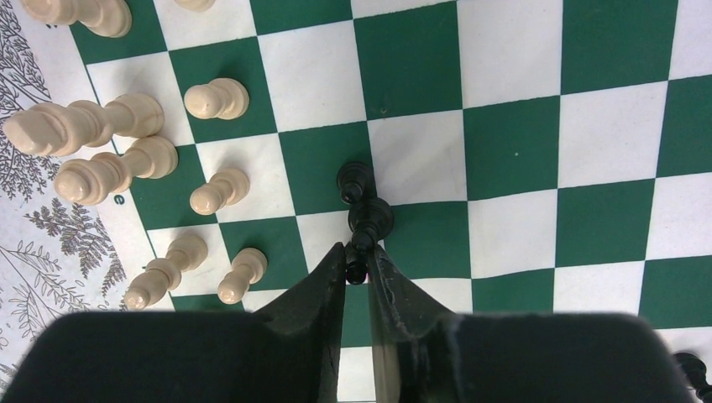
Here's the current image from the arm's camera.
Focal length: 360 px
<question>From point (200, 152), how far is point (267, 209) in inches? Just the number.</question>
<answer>1.5</answer>
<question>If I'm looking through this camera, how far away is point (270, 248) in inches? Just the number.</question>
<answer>6.6</answer>
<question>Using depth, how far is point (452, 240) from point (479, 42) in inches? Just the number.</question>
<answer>3.1</answer>
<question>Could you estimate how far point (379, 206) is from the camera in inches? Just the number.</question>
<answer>5.8</answer>
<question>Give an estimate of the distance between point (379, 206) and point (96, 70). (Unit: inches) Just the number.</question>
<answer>5.0</answer>
